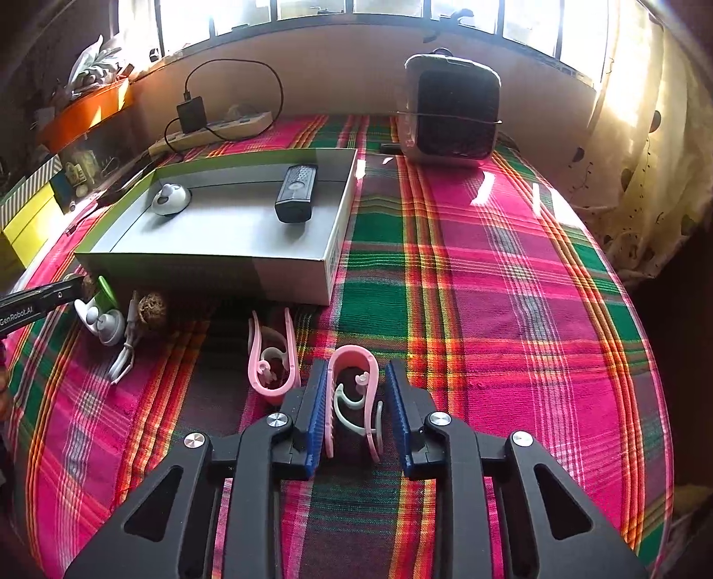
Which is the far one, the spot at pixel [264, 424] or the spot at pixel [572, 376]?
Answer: Probably the spot at pixel [572, 376].
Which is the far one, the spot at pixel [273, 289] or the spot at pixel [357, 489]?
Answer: Probably the spot at pixel [273, 289].
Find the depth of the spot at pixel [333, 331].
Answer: Estimated at 5.6 inches.
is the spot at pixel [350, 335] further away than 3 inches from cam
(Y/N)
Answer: Y
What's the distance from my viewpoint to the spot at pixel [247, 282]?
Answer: It's about 5.6 inches away.
